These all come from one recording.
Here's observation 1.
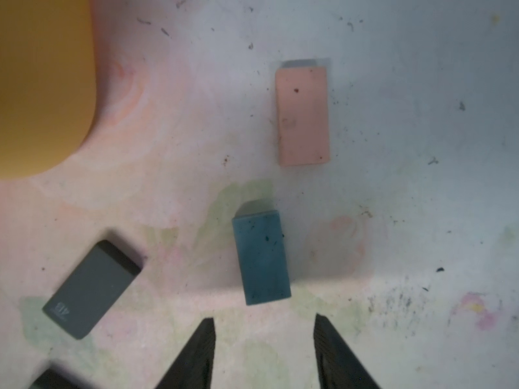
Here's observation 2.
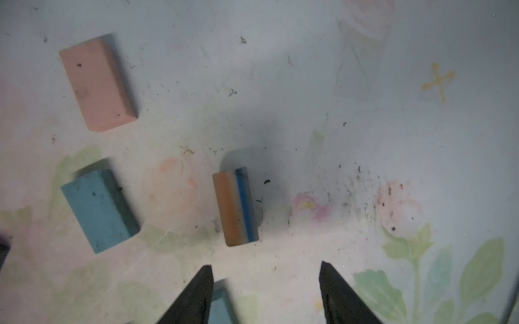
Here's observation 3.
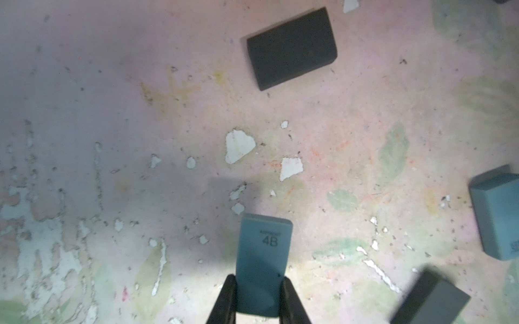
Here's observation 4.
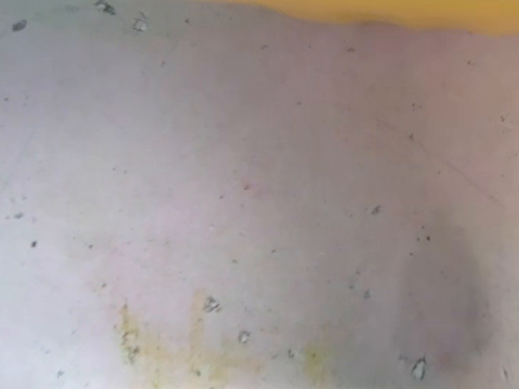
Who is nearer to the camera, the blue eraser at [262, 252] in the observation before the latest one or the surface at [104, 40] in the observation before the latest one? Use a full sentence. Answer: From the camera's viewpoint, the closer of the blue eraser at [262, 252] in the observation before the latest one and the surface at [104, 40] in the observation before the latest one is the blue eraser at [262, 252] in the observation before the latest one.
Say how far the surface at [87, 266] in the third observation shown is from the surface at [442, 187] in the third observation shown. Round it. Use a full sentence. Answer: The surface at [442, 187] in the third observation shown lies at a distance from the surface at [87, 266] in the third observation shown of about 23 cm.
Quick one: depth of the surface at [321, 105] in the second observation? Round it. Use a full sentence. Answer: Seen from the camera, the surface at [321, 105] in the second observation lies at a depth of 13 cm.
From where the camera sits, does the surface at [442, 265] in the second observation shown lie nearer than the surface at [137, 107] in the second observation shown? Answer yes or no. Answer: No.
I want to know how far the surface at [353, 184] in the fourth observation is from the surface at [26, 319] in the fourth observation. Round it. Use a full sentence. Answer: A straight line from the surface at [353, 184] in the fourth observation to the surface at [26, 319] in the fourth observation would be 9 cm long.
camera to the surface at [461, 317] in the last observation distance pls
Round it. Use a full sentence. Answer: The depth of the surface at [461, 317] in the last observation is 12 cm.
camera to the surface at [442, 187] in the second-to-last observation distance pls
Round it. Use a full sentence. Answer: Along the camera's viewing axis, the surface at [442, 187] in the second-to-last observation is 11 cm out.
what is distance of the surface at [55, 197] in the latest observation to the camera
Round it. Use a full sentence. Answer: The surface at [55, 197] in the latest observation is at a depth of 15 cm.
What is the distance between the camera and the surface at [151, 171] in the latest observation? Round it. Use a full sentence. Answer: The surface at [151, 171] in the latest observation sits 14 cm from the camera.
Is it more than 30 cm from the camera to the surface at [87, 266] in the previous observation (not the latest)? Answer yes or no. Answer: No.
